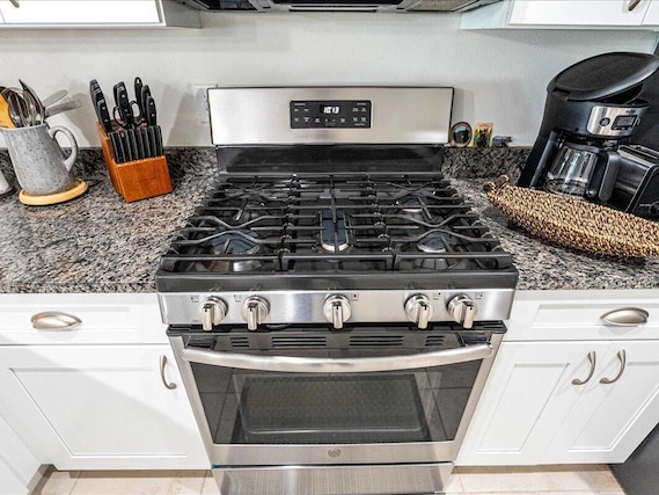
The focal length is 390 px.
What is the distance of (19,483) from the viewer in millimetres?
1151

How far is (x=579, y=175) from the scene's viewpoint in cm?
107

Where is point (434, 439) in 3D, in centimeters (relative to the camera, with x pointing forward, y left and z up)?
(110, -29, -53)

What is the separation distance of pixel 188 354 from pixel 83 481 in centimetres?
91

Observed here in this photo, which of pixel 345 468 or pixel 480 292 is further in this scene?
pixel 345 468

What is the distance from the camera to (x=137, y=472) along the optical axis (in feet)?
4.47

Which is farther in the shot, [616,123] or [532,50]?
[532,50]

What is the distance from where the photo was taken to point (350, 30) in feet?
3.97

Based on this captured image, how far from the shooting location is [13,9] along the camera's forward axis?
0.88 meters

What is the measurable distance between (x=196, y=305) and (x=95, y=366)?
373 millimetres

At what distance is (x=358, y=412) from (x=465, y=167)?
34.0 inches

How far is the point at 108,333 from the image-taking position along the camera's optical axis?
0.91m

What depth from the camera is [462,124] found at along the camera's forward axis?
133cm

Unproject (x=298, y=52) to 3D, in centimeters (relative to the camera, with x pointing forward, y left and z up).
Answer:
(123, 10, 61)

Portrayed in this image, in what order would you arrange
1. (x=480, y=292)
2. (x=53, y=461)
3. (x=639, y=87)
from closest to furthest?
1. (x=480, y=292)
2. (x=639, y=87)
3. (x=53, y=461)

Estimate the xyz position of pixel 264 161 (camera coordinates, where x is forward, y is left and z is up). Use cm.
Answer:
(130, 21, 28)

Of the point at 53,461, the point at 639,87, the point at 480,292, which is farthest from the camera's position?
the point at 53,461

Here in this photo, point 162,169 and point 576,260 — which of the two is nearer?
point 576,260

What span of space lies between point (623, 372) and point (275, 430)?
36.6 inches

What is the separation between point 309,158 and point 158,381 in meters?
0.79

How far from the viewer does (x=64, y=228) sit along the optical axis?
1.00 m

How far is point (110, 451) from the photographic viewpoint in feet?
3.84

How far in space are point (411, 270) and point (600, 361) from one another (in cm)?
60
